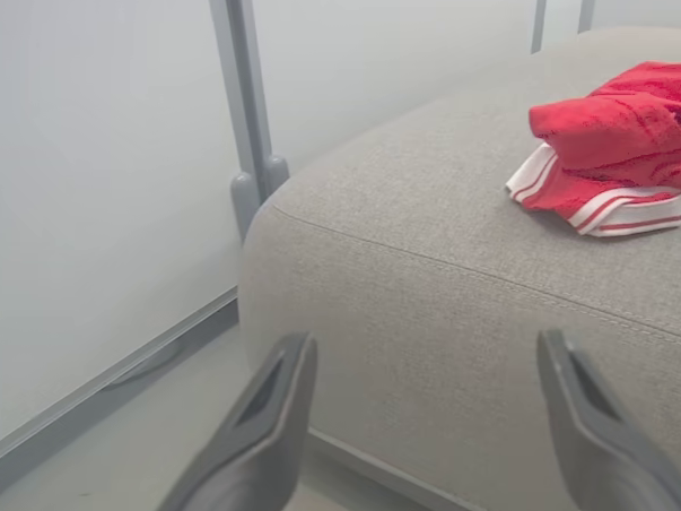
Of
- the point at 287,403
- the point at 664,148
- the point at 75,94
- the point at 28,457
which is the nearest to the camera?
the point at 287,403

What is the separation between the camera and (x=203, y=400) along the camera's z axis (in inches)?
31.05

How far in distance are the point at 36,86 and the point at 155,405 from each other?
16.45 inches

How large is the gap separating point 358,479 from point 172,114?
500 mm

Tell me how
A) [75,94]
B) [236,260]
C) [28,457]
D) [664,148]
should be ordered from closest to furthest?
[664,148] → [75,94] → [28,457] → [236,260]

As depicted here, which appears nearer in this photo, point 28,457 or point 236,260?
point 28,457

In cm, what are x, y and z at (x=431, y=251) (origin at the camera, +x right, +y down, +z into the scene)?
(7.0, -0.3, 41.3)

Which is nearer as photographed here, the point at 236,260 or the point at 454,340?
the point at 454,340

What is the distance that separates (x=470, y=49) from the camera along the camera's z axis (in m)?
1.320

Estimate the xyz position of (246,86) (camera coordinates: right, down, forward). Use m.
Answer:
(-0.124, -0.232, 0.820)

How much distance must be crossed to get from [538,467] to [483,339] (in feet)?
0.356

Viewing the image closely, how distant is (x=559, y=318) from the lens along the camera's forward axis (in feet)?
1.141

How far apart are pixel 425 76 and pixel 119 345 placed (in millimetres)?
808

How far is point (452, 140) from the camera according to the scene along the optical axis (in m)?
0.533

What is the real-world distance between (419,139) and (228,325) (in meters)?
0.513

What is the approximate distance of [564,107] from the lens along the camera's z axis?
0.356 meters

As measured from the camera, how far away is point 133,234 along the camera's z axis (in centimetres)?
72.9

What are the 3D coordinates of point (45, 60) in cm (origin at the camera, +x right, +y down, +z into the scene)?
(-28.2, -18.8, 60.2)

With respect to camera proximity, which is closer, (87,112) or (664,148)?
(664,148)

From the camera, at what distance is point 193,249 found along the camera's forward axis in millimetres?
812

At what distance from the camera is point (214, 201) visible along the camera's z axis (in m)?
0.819

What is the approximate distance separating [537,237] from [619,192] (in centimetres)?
6.4

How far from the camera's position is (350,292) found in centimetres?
44.6
